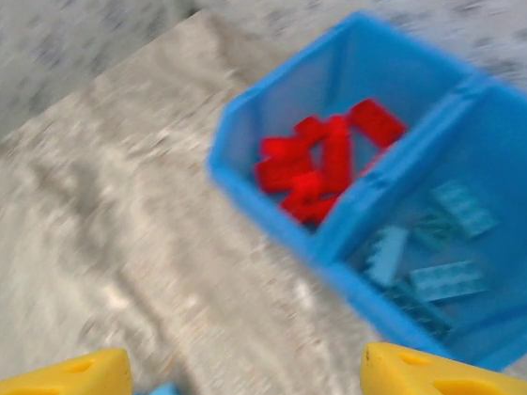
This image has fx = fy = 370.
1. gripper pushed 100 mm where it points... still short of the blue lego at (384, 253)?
Yes
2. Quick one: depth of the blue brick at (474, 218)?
375 mm
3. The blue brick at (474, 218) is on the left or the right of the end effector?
Right
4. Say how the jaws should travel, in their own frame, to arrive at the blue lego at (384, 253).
Right by 137 mm, down by 103 mm and forward by 234 mm
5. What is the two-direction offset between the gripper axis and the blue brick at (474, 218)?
Right by 241 mm and down by 84 mm
